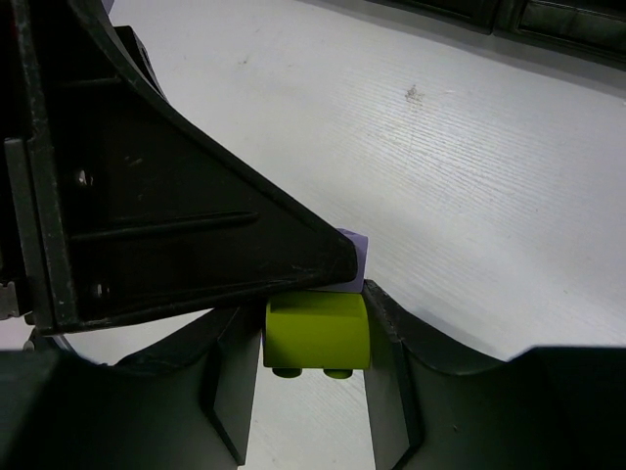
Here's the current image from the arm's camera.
Of the spot at 488,68 and the lime-green rounded plastic brick at 316,327, the one with the larger depth is the spot at 488,68.
Of the spot at 27,361 and the spot at 21,208, the one with the larger depth is the spot at 21,208.
Of the spot at 519,203 and the spot at 288,32, the one with the larger depth is the spot at 288,32.
Of the spot at 77,336 and the spot at 395,172, the one with the larger depth is the spot at 77,336.
